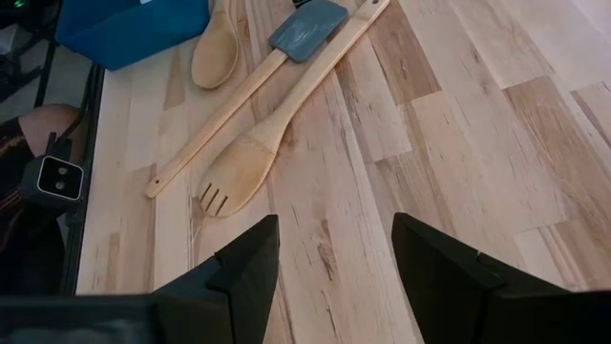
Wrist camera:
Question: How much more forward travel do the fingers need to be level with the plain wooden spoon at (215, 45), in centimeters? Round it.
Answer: Still 32 centimeters.

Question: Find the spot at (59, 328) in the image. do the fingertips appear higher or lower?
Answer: The fingertips are higher in the image.

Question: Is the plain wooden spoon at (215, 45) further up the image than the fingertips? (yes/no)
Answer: Yes.

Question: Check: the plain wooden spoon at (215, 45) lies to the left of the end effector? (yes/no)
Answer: Yes

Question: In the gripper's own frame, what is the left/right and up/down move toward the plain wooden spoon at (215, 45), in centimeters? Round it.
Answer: It's 13 centimeters left and 7 centimeters up in the gripper's frame.

